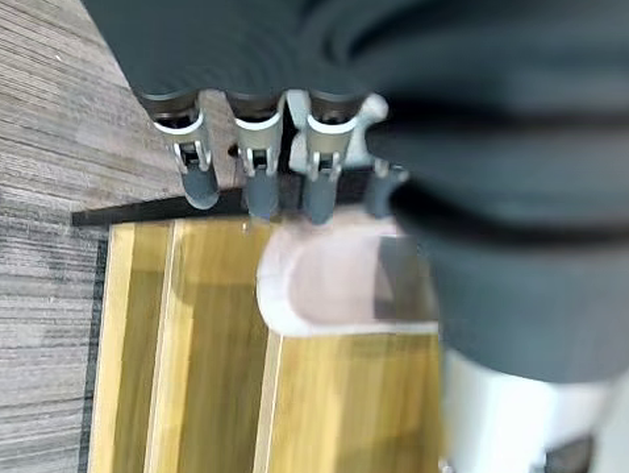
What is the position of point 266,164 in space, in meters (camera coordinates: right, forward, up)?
(-0.019, 0.169, 0.028)

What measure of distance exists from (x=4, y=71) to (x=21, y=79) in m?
0.019

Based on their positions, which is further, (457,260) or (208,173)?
(208,173)

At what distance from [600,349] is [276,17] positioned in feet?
0.255

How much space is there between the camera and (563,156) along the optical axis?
51 millimetres

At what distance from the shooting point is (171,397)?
42.1cm

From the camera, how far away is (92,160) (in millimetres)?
622

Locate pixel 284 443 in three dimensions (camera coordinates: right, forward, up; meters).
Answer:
(-0.024, 0.311, -0.164)

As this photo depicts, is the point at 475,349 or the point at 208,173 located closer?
the point at 475,349

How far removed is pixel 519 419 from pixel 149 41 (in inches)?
4.29

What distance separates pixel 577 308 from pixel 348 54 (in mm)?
54

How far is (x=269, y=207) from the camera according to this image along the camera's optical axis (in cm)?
19.6

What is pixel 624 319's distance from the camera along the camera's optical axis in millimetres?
68

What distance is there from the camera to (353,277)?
0.305 m

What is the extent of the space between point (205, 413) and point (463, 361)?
1.379 feet

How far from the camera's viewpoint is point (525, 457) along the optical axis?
0.110m

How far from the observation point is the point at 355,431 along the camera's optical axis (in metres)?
0.365

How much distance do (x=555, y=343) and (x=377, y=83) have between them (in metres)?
0.054

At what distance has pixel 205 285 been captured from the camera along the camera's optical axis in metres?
0.436

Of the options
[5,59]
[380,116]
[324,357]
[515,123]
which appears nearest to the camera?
[515,123]

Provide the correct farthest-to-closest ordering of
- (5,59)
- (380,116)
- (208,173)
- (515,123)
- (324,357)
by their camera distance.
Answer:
1. (5,59)
2. (324,357)
3. (208,173)
4. (380,116)
5. (515,123)

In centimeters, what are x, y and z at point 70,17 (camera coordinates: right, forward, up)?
(-33.5, 60.6, 29.7)

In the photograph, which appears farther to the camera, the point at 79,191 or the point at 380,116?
the point at 79,191
